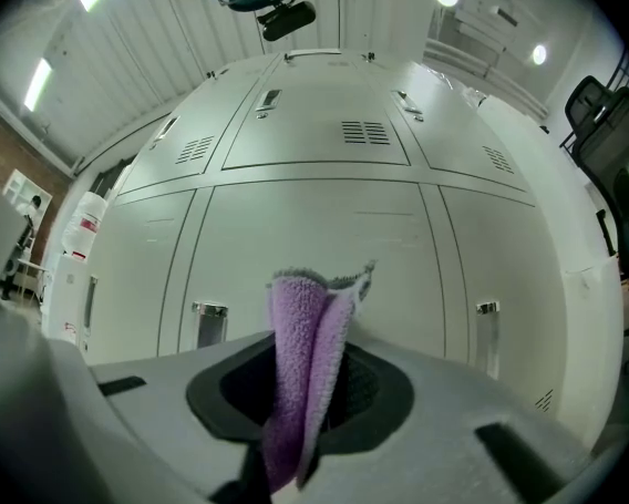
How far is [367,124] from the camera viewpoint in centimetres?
22.2

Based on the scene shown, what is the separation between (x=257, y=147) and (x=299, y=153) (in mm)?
66

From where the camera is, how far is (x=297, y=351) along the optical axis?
0.072 m

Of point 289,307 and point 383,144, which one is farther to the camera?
point 383,144

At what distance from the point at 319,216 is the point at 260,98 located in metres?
0.332

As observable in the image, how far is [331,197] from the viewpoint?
0.177 m

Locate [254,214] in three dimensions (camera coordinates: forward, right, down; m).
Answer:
(0.174, -0.066, -0.042)

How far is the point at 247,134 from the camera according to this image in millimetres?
224

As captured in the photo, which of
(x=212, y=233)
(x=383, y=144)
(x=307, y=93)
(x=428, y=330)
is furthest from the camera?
(x=307, y=93)

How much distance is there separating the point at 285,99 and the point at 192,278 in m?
0.360

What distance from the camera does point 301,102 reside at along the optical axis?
0.827 feet

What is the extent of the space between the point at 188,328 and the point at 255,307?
7.9cm

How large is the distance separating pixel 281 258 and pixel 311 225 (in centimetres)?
4.5

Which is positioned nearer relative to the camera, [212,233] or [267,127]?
[212,233]

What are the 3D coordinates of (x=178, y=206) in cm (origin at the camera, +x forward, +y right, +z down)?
(18.6, -18.7, -6.3)

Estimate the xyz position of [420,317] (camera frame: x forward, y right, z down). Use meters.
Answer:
(0.136, 0.098, 0.060)

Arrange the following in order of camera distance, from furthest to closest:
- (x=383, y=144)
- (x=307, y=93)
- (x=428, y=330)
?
1. (x=307, y=93)
2. (x=383, y=144)
3. (x=428, y=330)

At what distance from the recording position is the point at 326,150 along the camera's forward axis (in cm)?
20.2

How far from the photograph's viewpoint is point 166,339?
131 millimetres

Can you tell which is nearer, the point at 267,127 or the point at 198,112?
the point at 267,127

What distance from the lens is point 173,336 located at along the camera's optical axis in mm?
133

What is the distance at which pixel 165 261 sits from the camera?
0.526 ft

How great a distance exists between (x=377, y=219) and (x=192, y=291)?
0.208 metres
